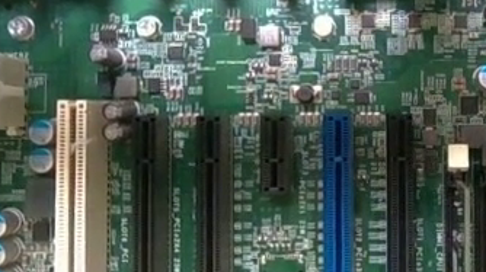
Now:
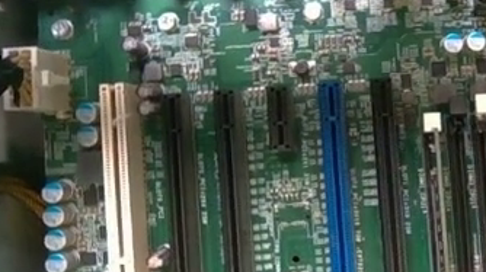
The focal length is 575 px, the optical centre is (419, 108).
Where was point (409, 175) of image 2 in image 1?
[425, 230]
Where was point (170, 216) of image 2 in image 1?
[135, 261]
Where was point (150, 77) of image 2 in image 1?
[123, 93]
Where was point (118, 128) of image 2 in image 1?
[77, 155]
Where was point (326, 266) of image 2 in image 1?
out of view
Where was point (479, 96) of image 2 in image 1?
out of view
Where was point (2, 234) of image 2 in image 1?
out of view
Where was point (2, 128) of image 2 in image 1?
out of view
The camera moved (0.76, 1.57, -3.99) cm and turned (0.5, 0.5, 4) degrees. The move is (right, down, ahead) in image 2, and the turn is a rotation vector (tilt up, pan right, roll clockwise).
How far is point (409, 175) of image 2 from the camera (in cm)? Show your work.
Same point in image 1: (425, 230)
Lens distortion: small
Corrected for the turn = (425, 230) rotated by (-0.5, -0.5, -4) degrees = (429, 235)
Parallax in y = 235 - 175 = 60 px
Pixels from centre = 235 - 108 = 127 px
Depth = (focal length × move down - pixels from centre × move ahead) / parallax = (575 × 1.57 - 127 × (-3.99)) / 60 = (902.75 - (-506.73)) / 60 = 1409.48 / 60 = 23.5 cm
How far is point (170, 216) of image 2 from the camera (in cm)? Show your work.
Same point in image 1: (135, 261)
Lens distortion: small
Corrected for the turn = (135, 261) rotated by (-0.5, -0.5, -4) degrees = (140, 287)
Parallax in y = 287 - 216 = 71 px
Pixels from centre = 287 - 108 = 179 px
Depth = (focal length × move down - pixels from centre × move ahead) / parallax = (575 × 1.57 - 179 × (-3.99)) / 71 = (902.75 - (-714.21)) / 71 = 1616.96 / 71 = 22.8 cm
